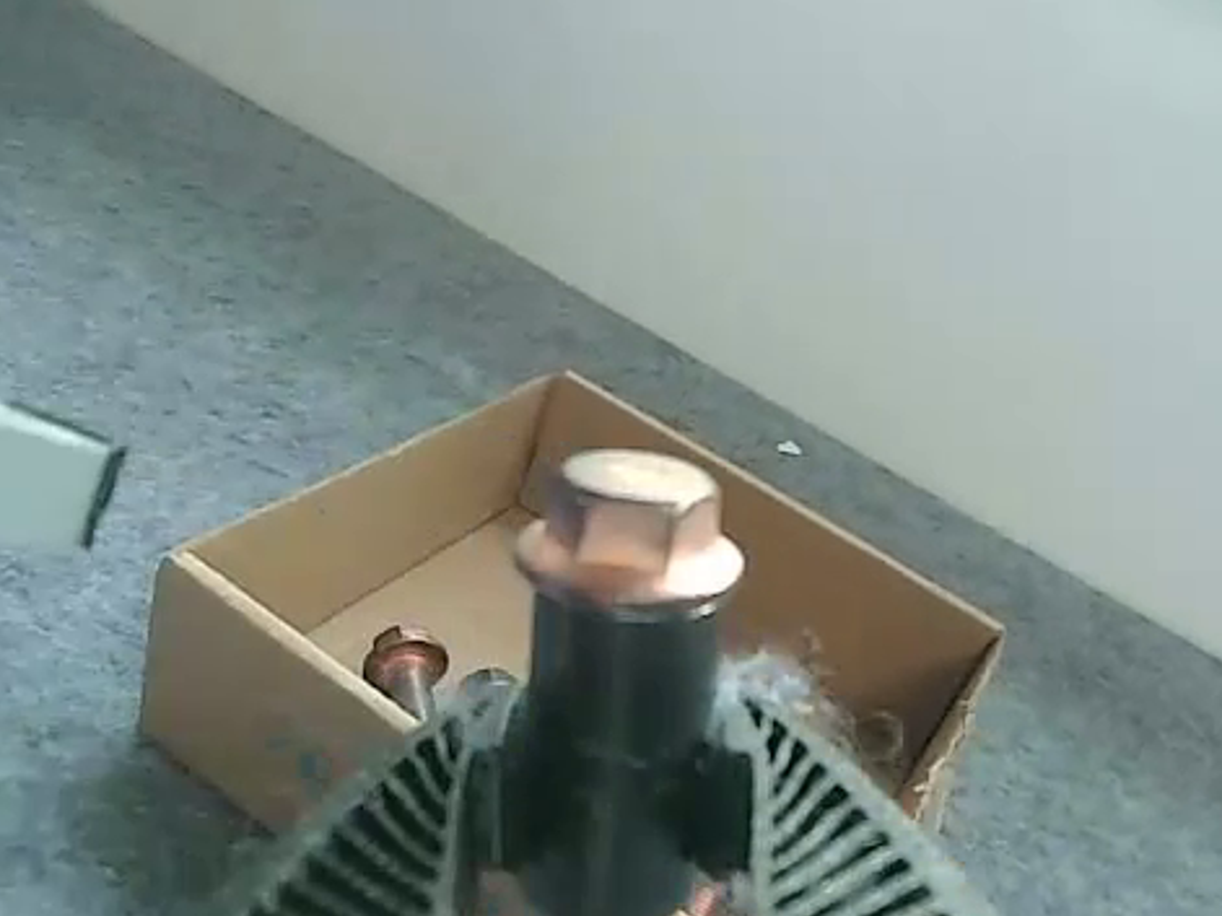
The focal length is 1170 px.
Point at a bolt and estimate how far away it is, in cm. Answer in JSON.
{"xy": [408, 657], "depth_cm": 28.1}
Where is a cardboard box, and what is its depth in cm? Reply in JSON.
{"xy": [380, 554], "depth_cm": 31.5}
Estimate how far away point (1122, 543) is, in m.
0.455
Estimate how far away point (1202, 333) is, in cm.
41.5
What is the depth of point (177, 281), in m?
0.428
